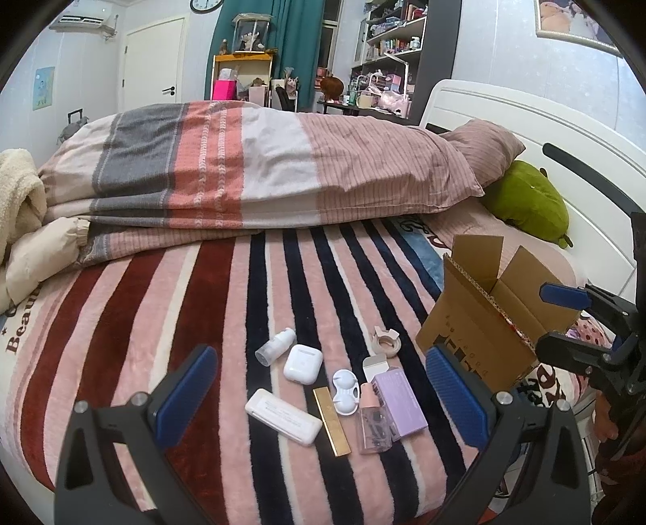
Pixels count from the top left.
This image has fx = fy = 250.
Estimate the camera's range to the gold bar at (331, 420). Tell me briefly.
About 24.2 centimeters from the camera.
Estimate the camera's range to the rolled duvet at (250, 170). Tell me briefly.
About 48.9 centimeters from the camera.
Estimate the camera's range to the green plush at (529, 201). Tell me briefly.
About 52.1 centimeters from the camera.
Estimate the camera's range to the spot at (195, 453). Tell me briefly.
About 18.8 centimeters from the camera.
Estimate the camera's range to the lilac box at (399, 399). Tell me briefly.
About 25.5 centimeters from the camera.
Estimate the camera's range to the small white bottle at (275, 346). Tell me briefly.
About 30.7 centimeters from the camera.
